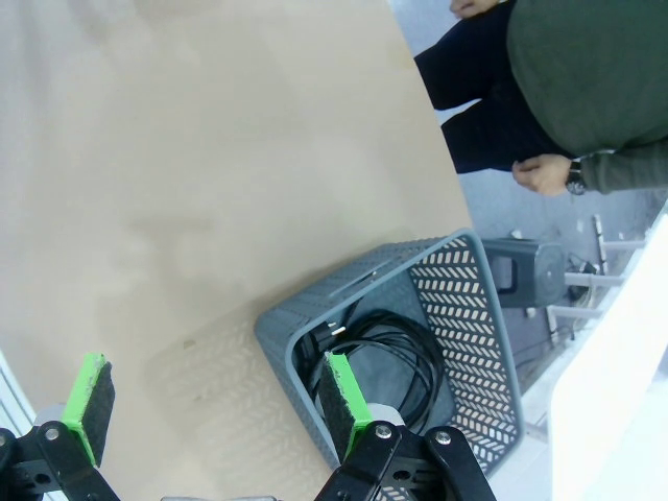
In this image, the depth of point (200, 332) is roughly 0.378m.
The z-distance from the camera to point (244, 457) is 0.374m.
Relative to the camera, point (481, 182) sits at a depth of 1.648m.
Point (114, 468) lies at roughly 0.369m from the camera.
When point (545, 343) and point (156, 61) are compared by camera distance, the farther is point (545, 343).
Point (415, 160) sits 0.384m from the camera.
